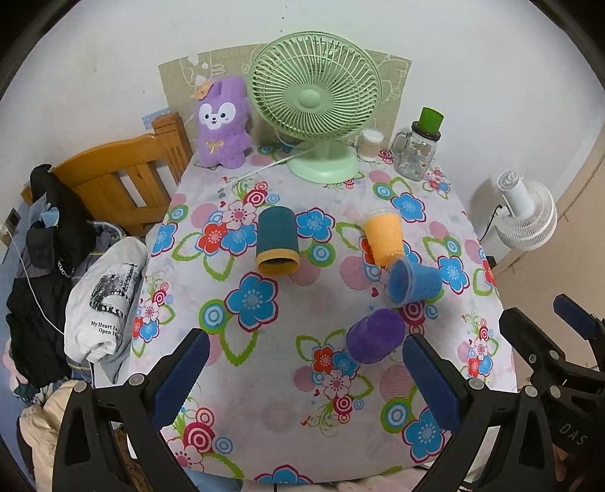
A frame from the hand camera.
Answer this for the image: the blue cup at 413,282 closer to the camera than the cotton swab jar at 369,144? (Y/N)
Answer:
Y.
Tell me which of the purple plush rabbit at 223,121 and the purple cup at 374,334 is more distant from the lens.
Answer:
The purple plush rabbit lies farther out.
Which is closer to where the photo was taken from, the flowered table at 287,382 or the orange cup at 382,237?
Answer:
The closer one is the flowered table.
